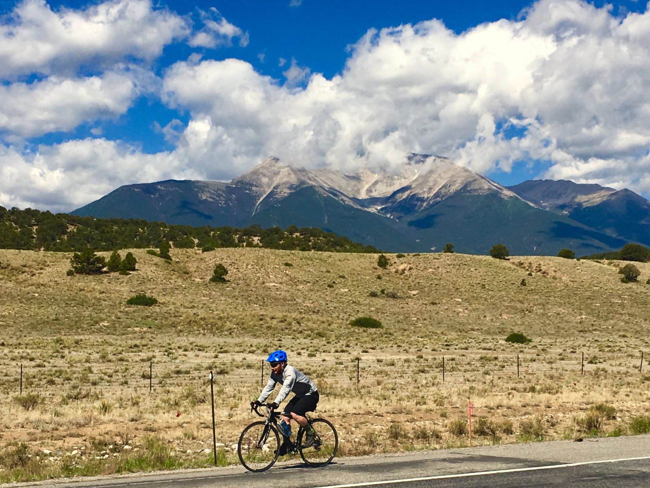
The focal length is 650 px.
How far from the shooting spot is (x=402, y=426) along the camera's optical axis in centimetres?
1823

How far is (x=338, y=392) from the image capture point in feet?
82.6

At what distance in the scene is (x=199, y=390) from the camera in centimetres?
2617

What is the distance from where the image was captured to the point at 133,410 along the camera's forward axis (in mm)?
20610

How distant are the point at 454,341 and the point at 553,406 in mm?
32728

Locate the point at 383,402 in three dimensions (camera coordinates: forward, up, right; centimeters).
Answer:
(2296, -562, 208)

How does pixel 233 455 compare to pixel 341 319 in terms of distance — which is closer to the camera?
pixel 233 455

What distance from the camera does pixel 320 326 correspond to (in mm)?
61029

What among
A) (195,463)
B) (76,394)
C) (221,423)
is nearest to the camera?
(195,463)

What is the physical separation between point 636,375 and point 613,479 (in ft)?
78.5

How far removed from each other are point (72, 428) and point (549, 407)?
49.0ft

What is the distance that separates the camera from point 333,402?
73.6 ft

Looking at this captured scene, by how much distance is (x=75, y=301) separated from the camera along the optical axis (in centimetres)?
6498

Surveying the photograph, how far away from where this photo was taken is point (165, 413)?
66.5 feet

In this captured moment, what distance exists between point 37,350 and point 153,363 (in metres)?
10.6

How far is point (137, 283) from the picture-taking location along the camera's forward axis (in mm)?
77301

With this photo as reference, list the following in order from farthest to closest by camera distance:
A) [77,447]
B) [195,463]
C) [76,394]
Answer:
[76,394] → [77,447] → [195,463]

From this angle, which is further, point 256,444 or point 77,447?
point 77,447

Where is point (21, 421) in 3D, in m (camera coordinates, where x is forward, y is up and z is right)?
(18.49, -4.99, -8.50)

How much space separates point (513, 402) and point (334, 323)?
4134 cm

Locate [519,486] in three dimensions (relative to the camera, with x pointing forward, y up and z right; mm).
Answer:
(10010, -3793, 3043)

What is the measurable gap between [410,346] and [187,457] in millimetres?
37993

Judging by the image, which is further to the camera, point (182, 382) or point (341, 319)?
point (341, 319)
